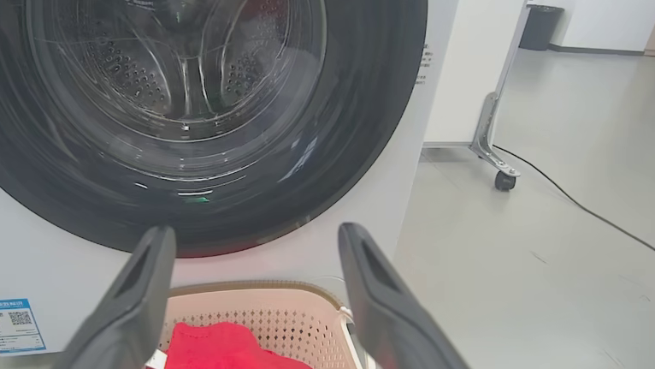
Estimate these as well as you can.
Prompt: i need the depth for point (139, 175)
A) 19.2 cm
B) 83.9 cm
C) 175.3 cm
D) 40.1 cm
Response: D

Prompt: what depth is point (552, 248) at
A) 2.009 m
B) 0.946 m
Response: B

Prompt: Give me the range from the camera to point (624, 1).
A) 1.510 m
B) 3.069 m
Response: B

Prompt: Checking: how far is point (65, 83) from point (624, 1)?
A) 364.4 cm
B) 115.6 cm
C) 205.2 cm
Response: A

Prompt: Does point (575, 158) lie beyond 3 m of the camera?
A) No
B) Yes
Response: A

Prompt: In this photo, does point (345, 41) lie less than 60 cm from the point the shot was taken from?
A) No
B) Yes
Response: B

